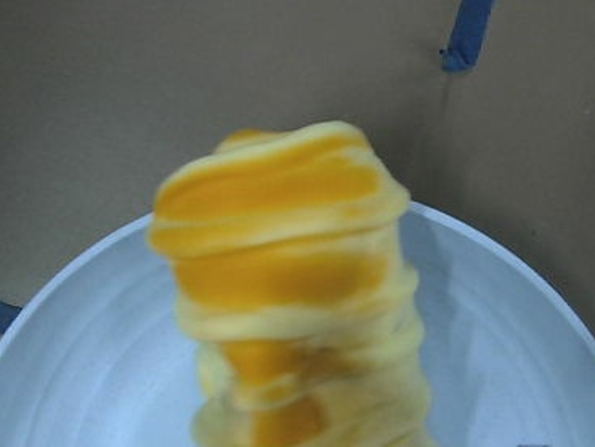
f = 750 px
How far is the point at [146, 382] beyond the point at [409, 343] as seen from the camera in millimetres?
49 millimeters
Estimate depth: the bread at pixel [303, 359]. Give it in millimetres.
175 millimeters
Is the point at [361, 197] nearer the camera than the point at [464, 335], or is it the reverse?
the point at [361, 197]
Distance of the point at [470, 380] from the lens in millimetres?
227 millimeters
